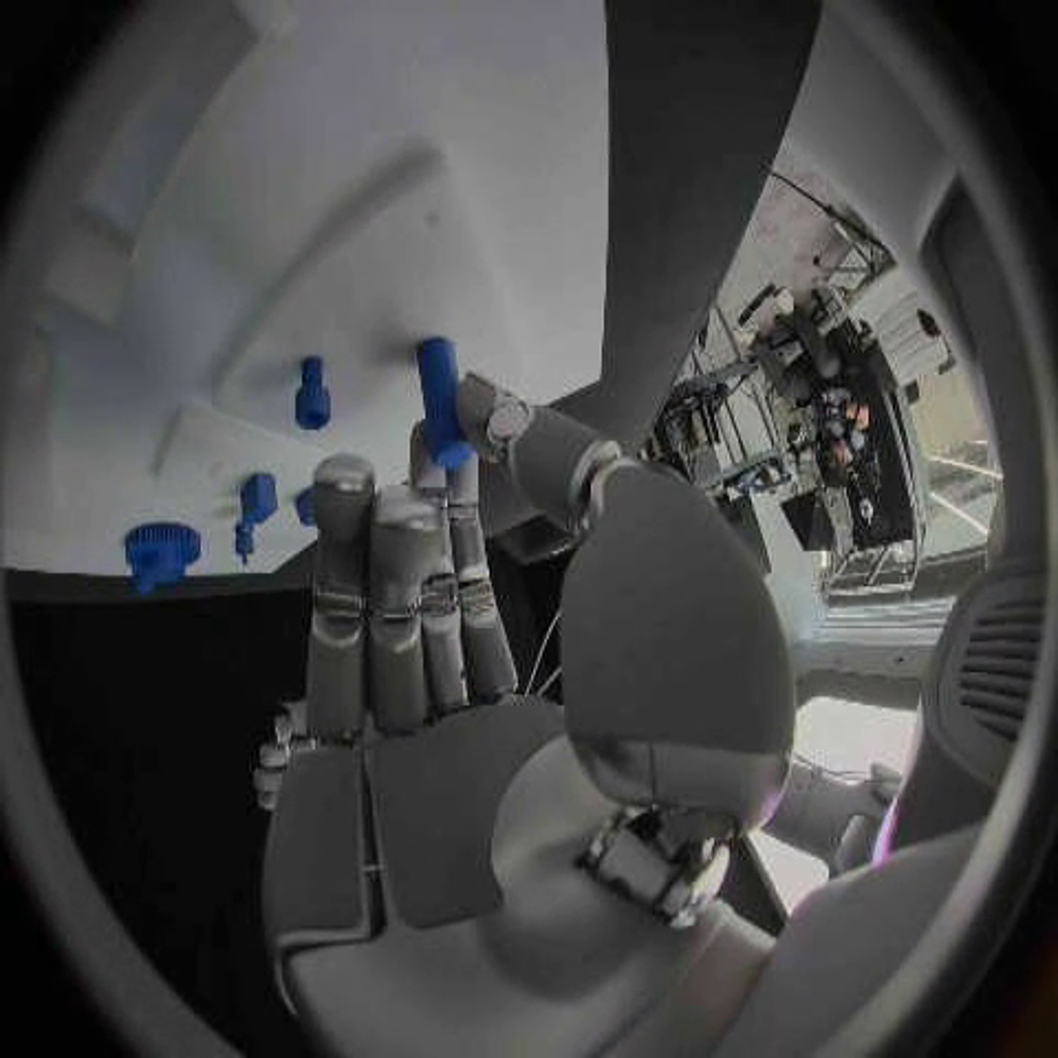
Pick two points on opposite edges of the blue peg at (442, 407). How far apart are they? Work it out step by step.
Real size ≈ 4.6 cm
Opposite edges: (431, 337), (452, 468)
Apparent size = √((452 − 431)² + (468 − 337)²) = 133 px
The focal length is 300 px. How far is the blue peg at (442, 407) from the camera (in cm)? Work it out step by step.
Depth = focal length × real size / apparent size = 300 × 4.6 / 133 = 10.4 cm
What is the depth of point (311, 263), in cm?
6.2
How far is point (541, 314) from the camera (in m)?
0.127
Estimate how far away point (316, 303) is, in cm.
7.2
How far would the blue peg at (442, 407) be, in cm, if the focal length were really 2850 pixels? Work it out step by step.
Depth = focal length × real size / apparent size = 2850 × 4.6 / 133 = 98.6 cm
